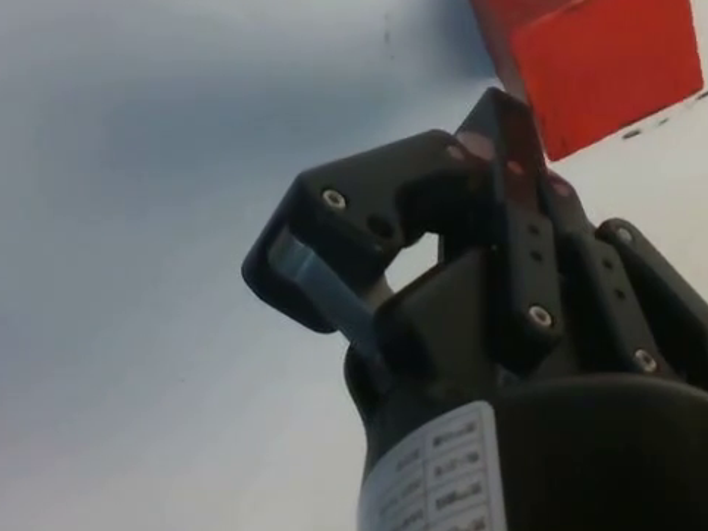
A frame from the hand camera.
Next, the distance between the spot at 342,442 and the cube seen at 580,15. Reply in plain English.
Taking depth into account, the spot at 342,442 and the cube seen at 580,15 are 0.273 meters apart.
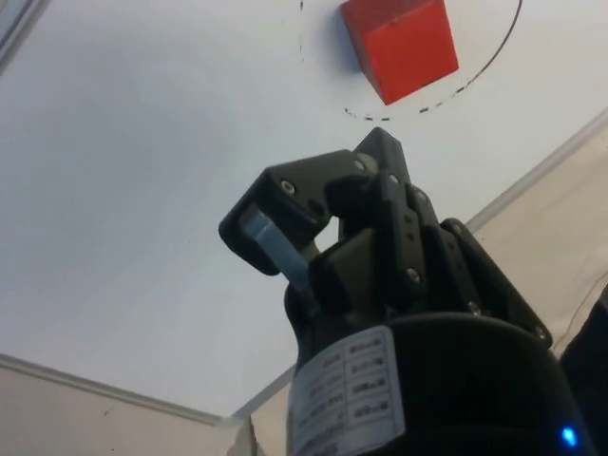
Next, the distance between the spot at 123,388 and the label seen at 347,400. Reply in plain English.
Taking depth into account, the spot at 123,388 and the label seen at 347,400 are 0.506 meters apart.
